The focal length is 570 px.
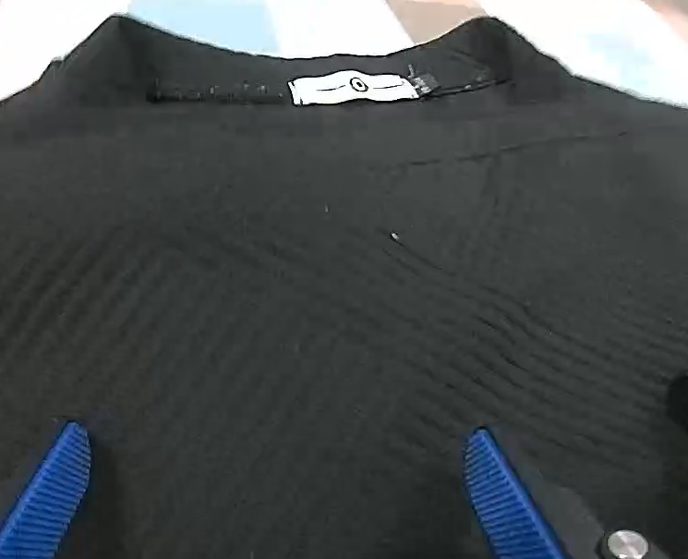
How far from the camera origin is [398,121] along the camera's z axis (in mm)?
199

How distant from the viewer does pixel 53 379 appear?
12.0cm

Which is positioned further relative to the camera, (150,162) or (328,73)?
(328,73)

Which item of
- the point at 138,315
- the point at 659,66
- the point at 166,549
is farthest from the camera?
the point at 659,66

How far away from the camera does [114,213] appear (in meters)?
0.15

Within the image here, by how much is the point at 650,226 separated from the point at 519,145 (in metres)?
0.06

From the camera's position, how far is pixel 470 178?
0.611 ft

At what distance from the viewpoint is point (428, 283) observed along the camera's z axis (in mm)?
155

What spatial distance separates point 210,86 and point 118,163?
0.06m

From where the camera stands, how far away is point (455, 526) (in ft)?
0.40

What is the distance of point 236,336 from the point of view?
136 mm

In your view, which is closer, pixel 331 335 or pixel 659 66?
pixel 331 335

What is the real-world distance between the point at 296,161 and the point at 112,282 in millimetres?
68

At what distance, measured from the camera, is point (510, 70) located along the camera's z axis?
0.24 m

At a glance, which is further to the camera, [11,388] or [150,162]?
[150,162]

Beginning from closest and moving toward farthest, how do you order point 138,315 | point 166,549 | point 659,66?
point 166,549, point 138,315, point 659,66

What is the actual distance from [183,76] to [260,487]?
5.86 inches

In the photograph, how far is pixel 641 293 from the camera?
170 mm

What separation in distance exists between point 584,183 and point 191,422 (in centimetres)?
16.0

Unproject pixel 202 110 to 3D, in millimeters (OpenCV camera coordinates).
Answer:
(-47, -58, 184)

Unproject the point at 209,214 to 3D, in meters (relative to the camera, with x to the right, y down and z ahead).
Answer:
(-0.037, -0.018, 0.153)

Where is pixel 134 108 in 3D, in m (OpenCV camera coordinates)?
(-0.070, -0.059, 0.179)

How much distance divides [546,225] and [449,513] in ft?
0.33
